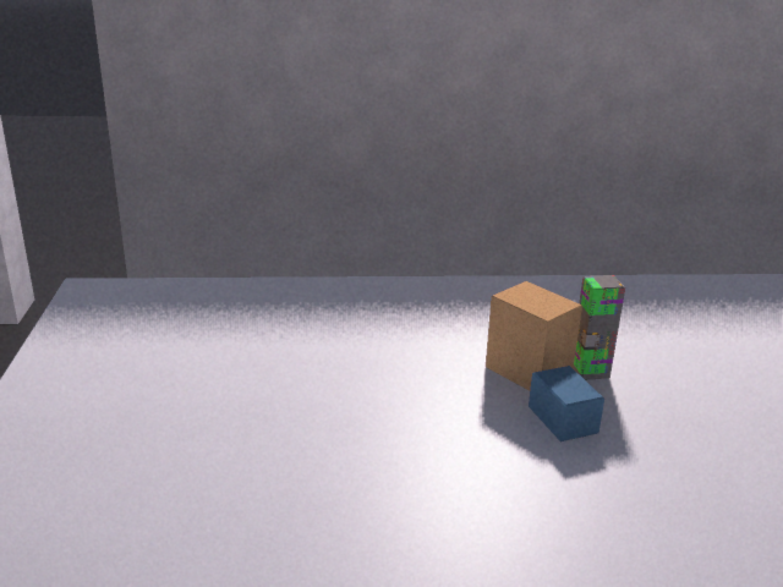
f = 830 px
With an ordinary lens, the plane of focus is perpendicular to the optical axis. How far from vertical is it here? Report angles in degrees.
27

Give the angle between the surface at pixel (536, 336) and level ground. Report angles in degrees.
90

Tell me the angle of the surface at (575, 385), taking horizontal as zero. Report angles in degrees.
0

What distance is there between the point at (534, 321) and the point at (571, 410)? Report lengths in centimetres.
9

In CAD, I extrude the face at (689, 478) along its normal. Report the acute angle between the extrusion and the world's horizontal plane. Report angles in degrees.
90

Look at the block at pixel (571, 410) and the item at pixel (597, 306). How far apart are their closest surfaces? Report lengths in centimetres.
4

